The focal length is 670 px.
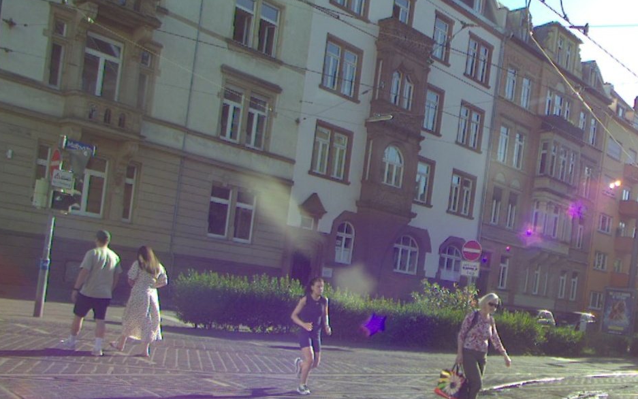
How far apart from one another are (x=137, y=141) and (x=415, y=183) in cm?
1569

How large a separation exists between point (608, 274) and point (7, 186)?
141ft

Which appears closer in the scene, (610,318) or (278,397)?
(278,397)

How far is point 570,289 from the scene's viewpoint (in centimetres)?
4734

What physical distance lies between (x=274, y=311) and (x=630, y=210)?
42272mm

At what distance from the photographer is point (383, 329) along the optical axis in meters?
17.8

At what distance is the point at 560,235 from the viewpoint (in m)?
43.7

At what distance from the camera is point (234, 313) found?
56.7 ft

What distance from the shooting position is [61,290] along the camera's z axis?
24.5 meters

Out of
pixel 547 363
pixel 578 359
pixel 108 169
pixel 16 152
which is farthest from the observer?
pixel 108 169

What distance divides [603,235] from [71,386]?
159 ft

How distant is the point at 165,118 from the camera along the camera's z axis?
2704cm

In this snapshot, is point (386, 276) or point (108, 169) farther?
point (386, 276)

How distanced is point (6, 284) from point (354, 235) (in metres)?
15.5

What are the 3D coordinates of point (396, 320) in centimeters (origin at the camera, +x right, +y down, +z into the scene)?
(210, 314, 1796)

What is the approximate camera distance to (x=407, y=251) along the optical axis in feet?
119

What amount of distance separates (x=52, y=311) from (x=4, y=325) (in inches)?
190

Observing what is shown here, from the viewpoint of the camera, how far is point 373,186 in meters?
32.9

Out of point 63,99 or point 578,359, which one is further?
point 63,99

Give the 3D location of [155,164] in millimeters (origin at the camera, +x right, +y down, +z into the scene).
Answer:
(-5935, -1161, 26798)

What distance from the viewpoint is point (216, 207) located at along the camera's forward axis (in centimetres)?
3504

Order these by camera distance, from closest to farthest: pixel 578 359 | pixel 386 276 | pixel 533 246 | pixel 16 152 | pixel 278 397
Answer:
pixel 278 397 → pixel 578 359 → pixel 16 152 → pixel 386 276 → pixel 533 246

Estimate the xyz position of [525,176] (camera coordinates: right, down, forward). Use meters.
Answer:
(13.37, -1.50, 42.63)
